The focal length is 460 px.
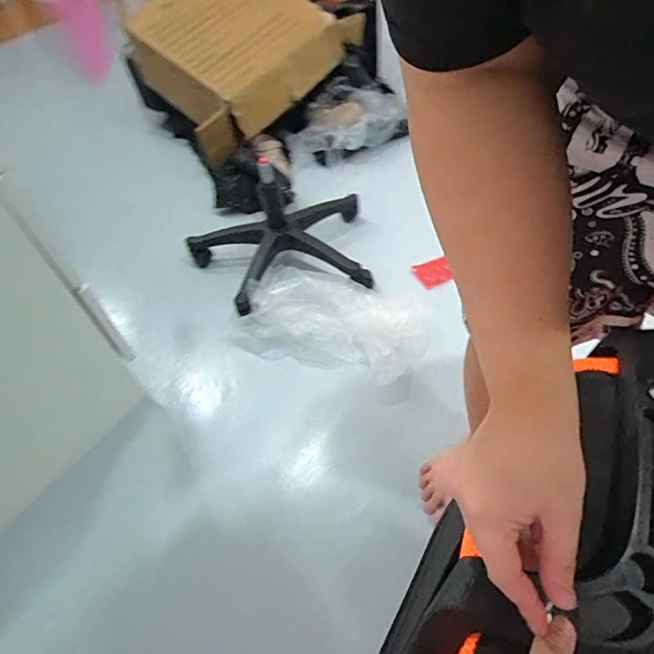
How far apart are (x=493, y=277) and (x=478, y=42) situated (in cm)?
15.2

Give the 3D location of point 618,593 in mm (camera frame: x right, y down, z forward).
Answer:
(181, 166, 283)

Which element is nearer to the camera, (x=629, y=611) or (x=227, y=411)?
(x=629, y=611)

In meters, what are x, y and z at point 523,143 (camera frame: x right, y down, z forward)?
(0.112, -0.104, 0.259)

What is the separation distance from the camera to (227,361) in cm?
104.3

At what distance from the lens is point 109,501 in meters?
0.866

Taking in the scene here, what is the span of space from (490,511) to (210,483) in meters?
0.754

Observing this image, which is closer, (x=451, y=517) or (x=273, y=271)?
(x=451, y=517)

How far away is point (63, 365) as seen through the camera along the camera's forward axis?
119.0 centimetres

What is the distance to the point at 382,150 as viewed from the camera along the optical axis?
1.454 meters

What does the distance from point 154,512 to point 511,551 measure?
78.0cm

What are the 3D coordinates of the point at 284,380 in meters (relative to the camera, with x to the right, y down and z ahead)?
(-0.096, 0.119, 1.018)

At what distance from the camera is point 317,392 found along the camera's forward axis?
0.988 metres

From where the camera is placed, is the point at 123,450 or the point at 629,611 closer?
the point at 629,611

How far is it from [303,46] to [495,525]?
1673 millimetres

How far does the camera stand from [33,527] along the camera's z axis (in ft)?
2.671

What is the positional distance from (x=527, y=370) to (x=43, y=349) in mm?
1173

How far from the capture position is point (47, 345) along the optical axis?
111.7 cm

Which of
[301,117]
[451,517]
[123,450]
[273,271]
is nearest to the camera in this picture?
[451,517]

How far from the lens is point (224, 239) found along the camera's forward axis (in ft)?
3.934

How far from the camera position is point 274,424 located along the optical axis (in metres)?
0.964

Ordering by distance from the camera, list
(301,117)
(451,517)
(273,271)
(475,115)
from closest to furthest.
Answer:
(475,115), (451,517), (273,271), (301,117)

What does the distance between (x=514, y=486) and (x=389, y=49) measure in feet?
5.525
